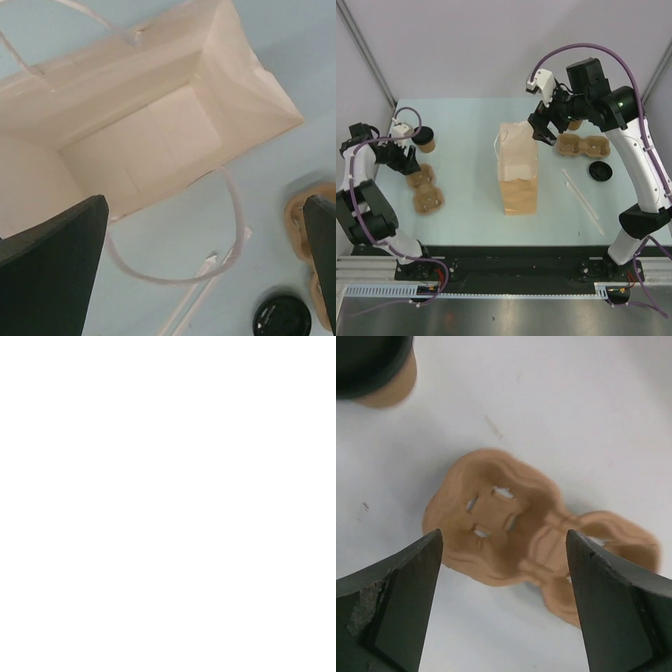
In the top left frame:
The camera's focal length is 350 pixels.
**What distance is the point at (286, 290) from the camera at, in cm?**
The depth is 51.5 cm.

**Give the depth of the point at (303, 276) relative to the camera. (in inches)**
It's 20.3 in away.

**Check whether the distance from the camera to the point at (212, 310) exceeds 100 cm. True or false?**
False.

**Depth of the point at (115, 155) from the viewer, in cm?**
I'd say 50.7 cm.

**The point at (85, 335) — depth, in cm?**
Roughly 50.4 cm from the viewpoint.

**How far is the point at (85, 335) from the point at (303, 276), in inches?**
~12.9 in

